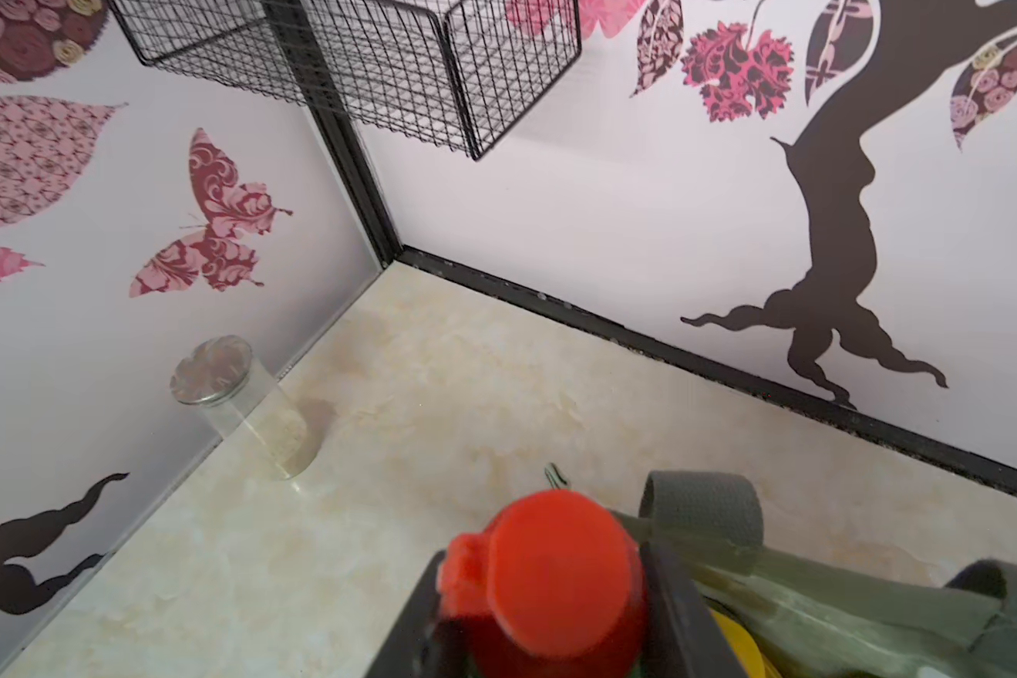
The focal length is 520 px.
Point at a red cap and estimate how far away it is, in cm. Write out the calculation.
Pixel: (540, 587)
Opposite edges: (474, 659), (636, 548)
Size in the image = √((636 − 474)² + (659 − 548)²) = 196 px
True size ≈ 2.8 cm
Depth = focal length × true size / size in the image = 520 × 2.8 / 196 = 7.4 cm
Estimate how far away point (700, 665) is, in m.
0.064
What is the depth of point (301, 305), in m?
0.704
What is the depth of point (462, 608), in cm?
7.6
